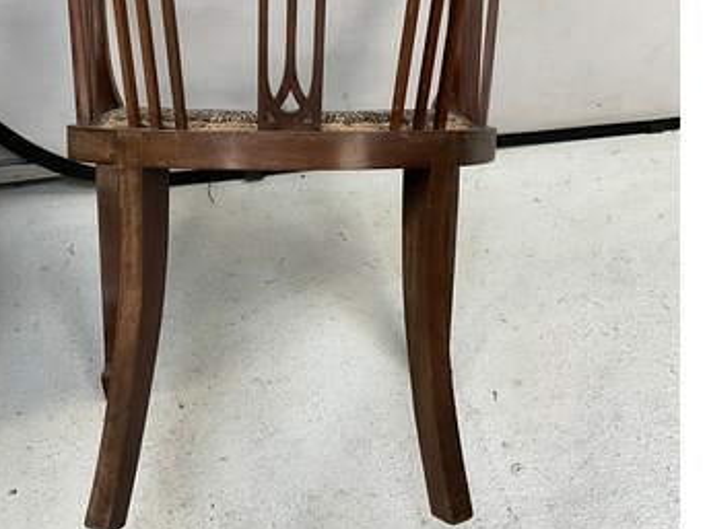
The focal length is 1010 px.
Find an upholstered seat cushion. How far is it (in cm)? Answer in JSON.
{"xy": [252, 120], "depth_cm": 119.6}
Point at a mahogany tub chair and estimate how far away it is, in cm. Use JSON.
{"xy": [285, 93], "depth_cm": 108.4}
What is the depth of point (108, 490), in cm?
116.8
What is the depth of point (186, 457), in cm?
131.7
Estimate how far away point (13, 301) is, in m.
1.590
